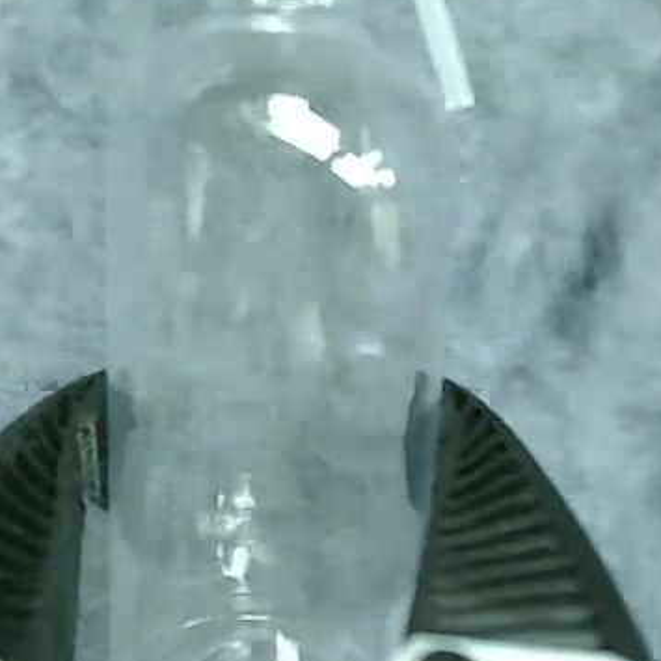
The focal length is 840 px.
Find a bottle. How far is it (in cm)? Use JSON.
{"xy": [278, 203], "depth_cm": 11.1}
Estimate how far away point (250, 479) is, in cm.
12.0
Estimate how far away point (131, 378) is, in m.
0.119
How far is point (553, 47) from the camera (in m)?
0.114
